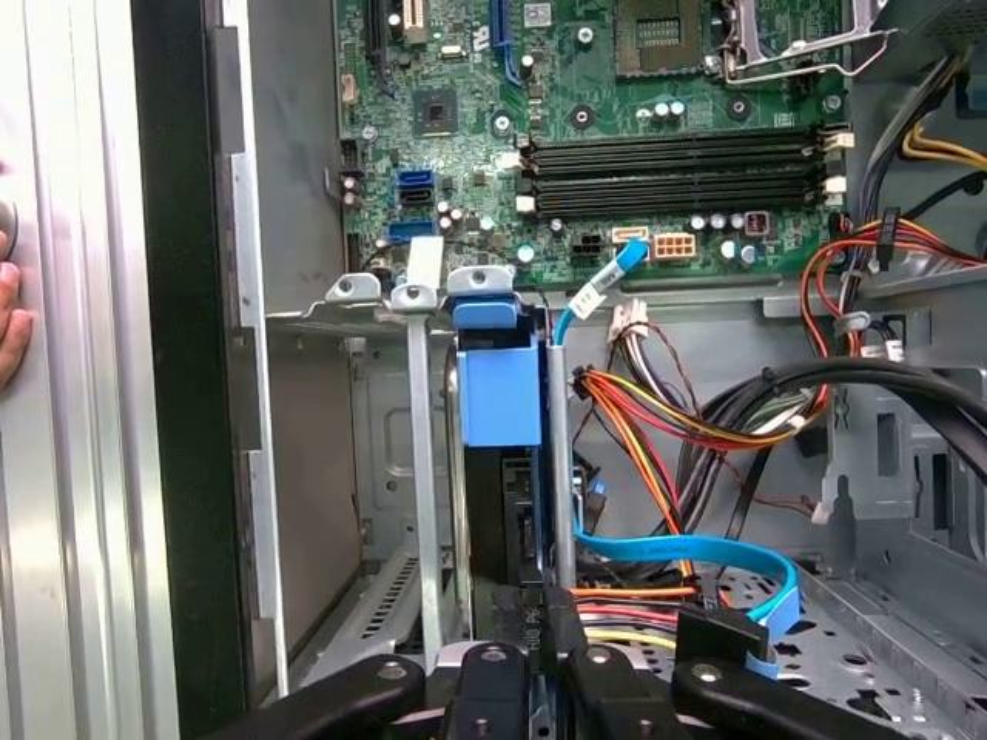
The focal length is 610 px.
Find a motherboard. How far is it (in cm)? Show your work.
Pixel: (535, 131)
Opposite edges: (341, 144), (850, 144)
Size in the image = 850 - 341 = 509 px
Physical size ≈ 23.6 cm
Depth = focal length × physical size / size in the image = 610 × 23.6 / 509 = 28.3 cm
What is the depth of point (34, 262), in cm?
33.4
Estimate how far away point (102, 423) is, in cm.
33.5
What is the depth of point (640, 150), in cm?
29.0
